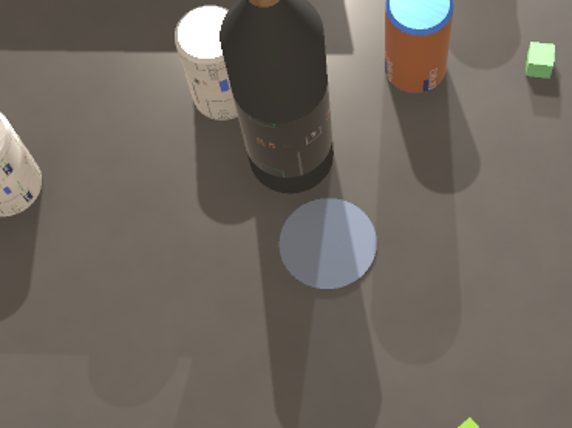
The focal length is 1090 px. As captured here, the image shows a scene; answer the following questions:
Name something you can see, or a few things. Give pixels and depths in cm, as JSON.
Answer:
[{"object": "coaster", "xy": [328, 244], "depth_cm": 109.5}, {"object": "can", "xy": [418, 34], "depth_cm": 104.9}, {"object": "bottle", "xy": [279, 82], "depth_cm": 91.5}]

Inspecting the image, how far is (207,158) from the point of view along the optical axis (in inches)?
45.14

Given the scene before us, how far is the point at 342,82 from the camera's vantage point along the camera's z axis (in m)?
1.17

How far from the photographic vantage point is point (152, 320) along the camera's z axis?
1.08 m

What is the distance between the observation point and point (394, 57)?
1.11 meters

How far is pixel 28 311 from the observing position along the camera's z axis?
1.10 m

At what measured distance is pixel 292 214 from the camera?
43.73 inches

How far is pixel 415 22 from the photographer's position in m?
1.05

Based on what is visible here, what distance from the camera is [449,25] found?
1.06m

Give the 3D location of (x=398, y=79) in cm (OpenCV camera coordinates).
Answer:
(11.7, -14.0, 114.0)

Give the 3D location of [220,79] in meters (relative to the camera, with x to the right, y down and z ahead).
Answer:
(-0.064, -0.131, 1.081)
